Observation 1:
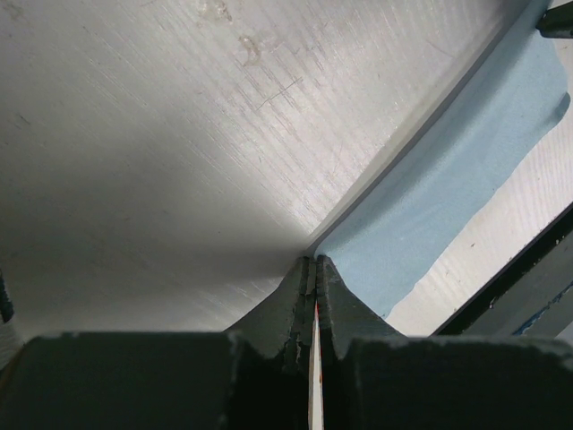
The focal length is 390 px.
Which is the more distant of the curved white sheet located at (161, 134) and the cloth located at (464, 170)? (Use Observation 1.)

The cloth.

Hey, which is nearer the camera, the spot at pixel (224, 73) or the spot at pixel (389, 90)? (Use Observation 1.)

The spot at pixel (224, 73).

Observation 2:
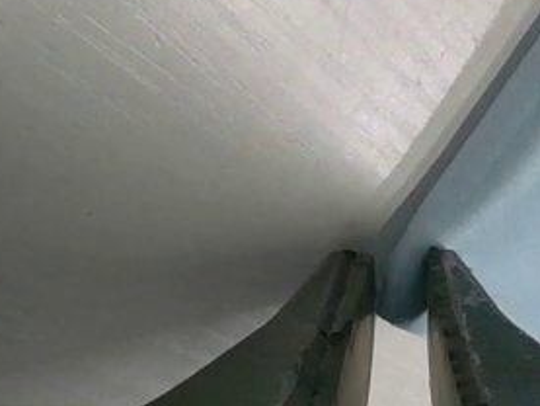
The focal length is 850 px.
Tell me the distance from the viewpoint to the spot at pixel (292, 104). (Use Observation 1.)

Approximately 0.119 metres.

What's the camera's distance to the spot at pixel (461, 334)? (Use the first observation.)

Approximately 0.255 metres.

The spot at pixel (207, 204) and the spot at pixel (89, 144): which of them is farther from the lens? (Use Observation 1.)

The spot at pixel (207, 204).

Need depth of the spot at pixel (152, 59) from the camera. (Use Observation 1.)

Approximately 0.099 metres.

